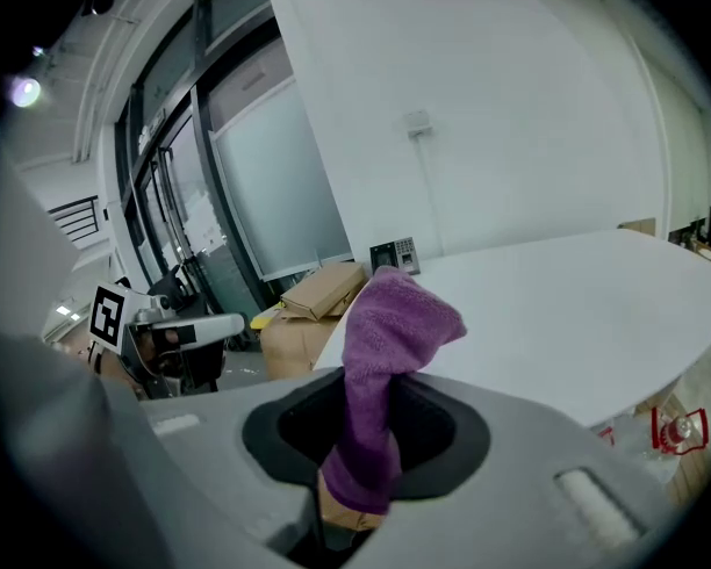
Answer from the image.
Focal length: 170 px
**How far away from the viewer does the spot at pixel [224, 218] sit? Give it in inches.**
43.0 in

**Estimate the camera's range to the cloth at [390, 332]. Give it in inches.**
3.8 in

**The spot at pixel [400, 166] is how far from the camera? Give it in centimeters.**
55.7 cm

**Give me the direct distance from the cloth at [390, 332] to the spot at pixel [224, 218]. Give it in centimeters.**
149.0 cm

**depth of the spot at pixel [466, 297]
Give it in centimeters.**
35.3 cm

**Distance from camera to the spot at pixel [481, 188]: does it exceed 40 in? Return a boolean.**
false

